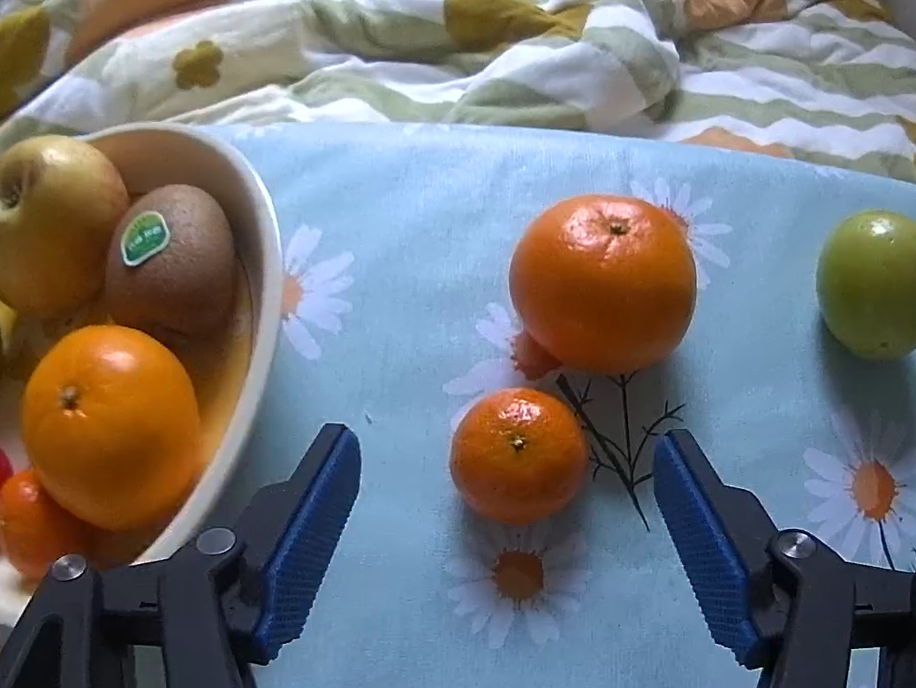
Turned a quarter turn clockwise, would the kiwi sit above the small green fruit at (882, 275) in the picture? yes
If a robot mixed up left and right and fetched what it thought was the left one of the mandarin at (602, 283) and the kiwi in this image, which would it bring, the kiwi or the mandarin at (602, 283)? the mandarin
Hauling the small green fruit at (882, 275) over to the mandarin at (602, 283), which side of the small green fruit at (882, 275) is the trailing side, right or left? right
